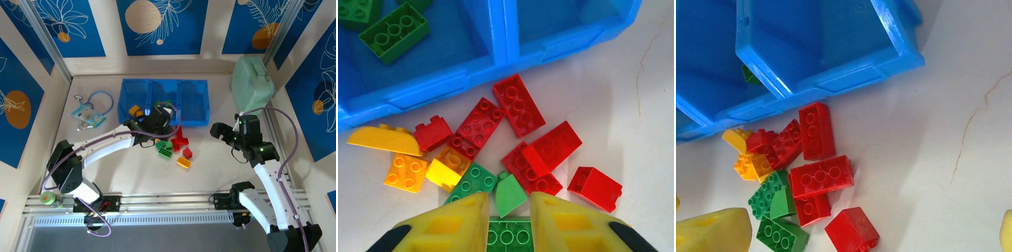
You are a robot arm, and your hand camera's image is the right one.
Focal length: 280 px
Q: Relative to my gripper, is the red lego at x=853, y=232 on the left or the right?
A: Left.
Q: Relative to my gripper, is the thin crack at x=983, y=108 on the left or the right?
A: Right.
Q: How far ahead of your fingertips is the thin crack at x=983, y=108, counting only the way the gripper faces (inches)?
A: Approx. 6.6 in.
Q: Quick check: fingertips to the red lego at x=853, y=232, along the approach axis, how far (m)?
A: Approx. 0.125 m.
